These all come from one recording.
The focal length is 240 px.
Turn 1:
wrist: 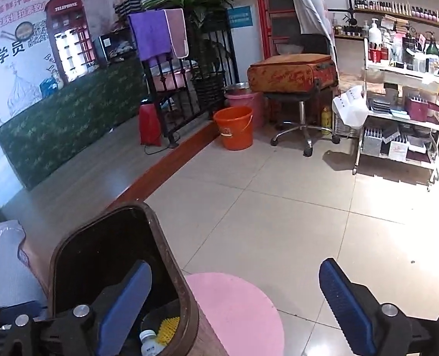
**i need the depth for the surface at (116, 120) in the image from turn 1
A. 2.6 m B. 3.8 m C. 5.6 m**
A.

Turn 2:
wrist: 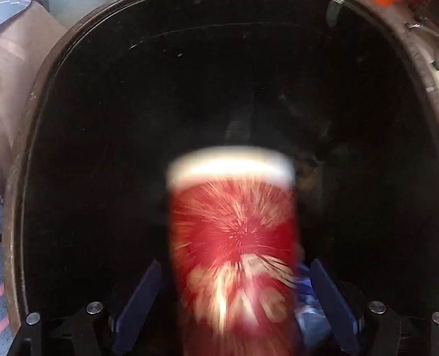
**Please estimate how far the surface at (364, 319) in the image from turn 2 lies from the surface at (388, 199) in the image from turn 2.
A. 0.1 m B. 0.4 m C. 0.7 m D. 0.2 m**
A.

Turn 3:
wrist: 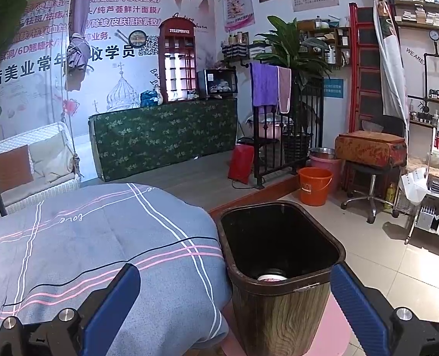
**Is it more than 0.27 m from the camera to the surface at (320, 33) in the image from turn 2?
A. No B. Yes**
A.

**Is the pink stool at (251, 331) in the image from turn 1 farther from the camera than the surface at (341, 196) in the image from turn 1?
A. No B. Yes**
A.

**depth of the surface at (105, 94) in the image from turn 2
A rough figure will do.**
0.1 m

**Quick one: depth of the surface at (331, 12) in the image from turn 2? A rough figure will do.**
0.1 m

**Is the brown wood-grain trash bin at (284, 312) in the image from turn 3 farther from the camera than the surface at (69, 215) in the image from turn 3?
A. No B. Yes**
A.

